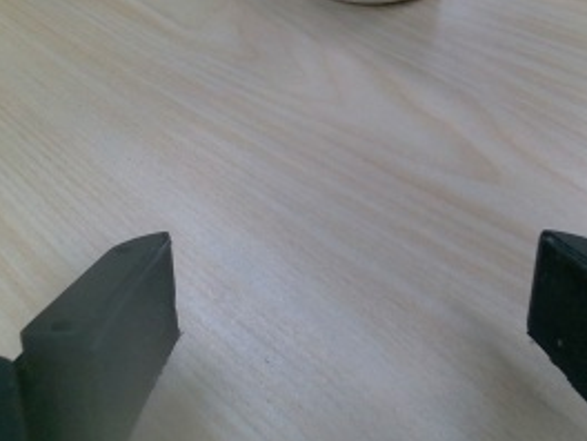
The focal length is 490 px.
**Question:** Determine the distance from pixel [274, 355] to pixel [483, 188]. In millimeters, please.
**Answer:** Straight line: 78 mm.

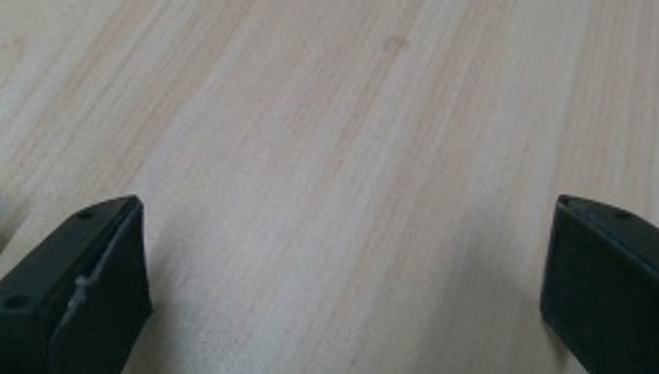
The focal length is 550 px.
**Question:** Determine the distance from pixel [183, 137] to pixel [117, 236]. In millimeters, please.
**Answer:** Straight line: 49 mm.

